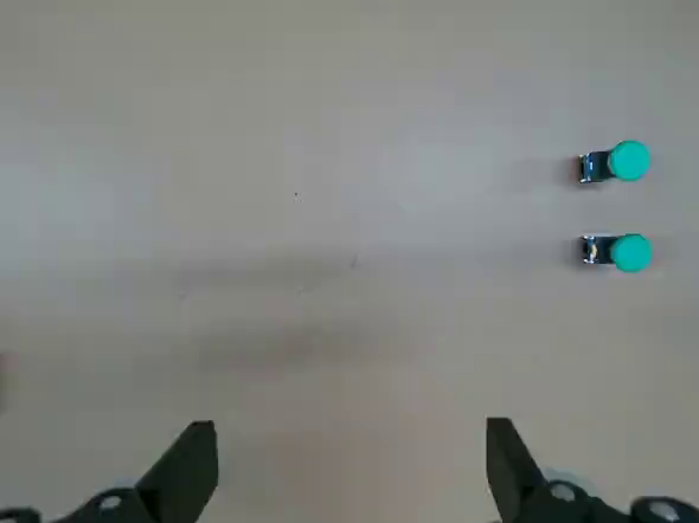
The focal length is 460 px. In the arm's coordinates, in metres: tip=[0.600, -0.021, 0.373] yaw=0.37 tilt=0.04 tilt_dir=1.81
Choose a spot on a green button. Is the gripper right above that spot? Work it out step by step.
Green button: at (630, 157)
Where the gripper would land: (372, 285)
Gap right in the picture ≈ 0.244 m
Gap up in the picture ≈ 0.128 m
Picture right, in the arm's axes = (cos(yaw), sin(yaw)) = (cos(0.37), sin(0.37)) = (0.932, 0.362)
Picture up, in the arm's axes = (-sin(yaw), cos(yaw)) = (-0.362, 0.932)
Move = gap right · picture right + gap up · picture up = 0.244 · (0.932, 0.362) + 0.128 · (-0.362, 0.932) = (0.181, 0.208) m
New position = tip + move = (0.600, -0.021) + (0.181, 0.208) = (0.781, 0.187) m
Length of the move = √(0.181² + 0.208²) = 0.276 m
Lined up (within 0.02 m)? 0.276 ≥ 0.02, so no
